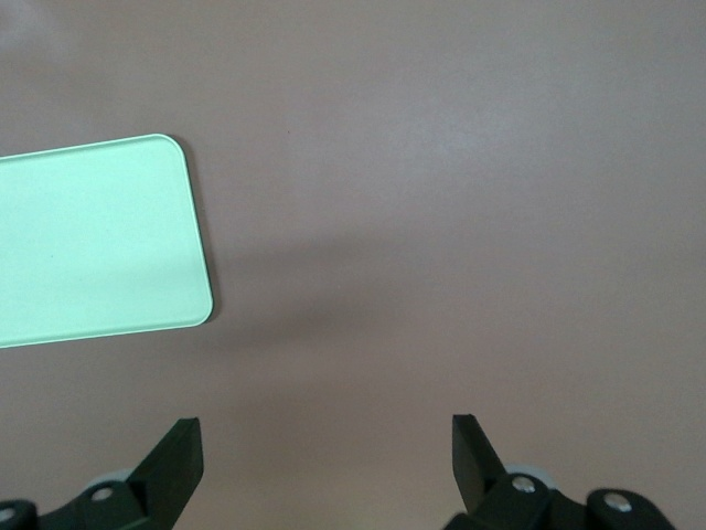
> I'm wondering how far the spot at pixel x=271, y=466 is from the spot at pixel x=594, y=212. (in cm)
~58.2 centimeters
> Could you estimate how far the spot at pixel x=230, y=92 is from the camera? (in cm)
~54.9 centimeters
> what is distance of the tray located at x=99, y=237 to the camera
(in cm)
~59.4 centimeters
